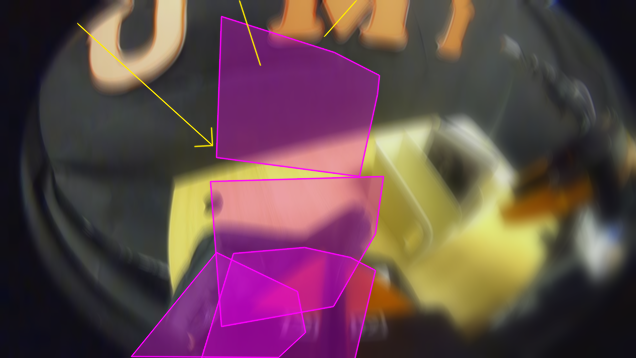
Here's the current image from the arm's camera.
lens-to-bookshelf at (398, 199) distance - 39.2 centimetres
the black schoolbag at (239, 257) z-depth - 36.5 centimetres
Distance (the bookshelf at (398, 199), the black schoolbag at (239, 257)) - 34.5 centimetres
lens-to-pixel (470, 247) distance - 41.0 centimetres
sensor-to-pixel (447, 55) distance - 51.1 centimetres
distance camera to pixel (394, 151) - 47.9 centimetres
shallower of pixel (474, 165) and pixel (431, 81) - Pixel (474, 165)
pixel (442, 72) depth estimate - 57.3 centimetres
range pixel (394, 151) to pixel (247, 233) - 40.3 centimetres
